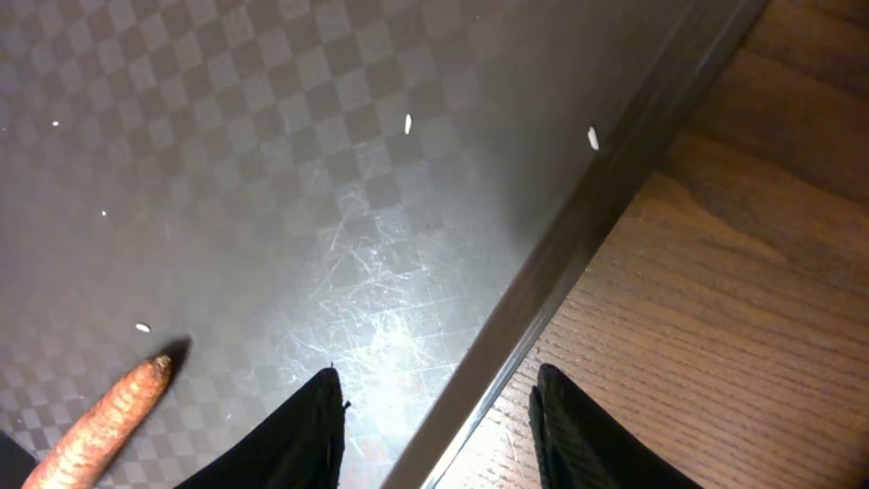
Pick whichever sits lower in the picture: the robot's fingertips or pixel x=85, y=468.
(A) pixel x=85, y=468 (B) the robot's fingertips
A
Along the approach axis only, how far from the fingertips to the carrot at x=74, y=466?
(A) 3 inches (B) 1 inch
A
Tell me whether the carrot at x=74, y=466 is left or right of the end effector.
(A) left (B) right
A
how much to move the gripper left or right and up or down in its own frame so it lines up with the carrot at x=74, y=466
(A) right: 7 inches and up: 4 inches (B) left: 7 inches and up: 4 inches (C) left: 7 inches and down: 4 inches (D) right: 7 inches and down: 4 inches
C
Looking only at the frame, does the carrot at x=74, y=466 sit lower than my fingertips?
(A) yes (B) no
A
